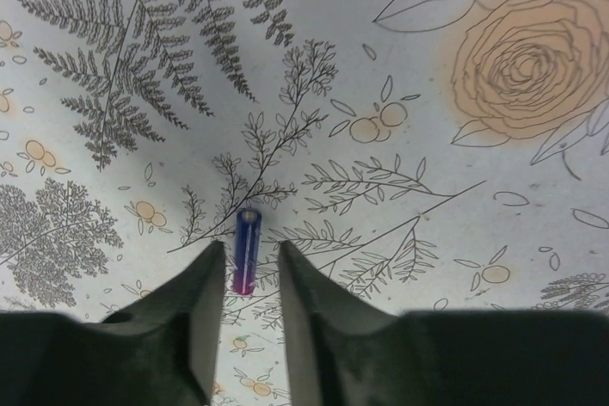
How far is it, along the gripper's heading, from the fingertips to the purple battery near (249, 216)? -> 1.6 cm
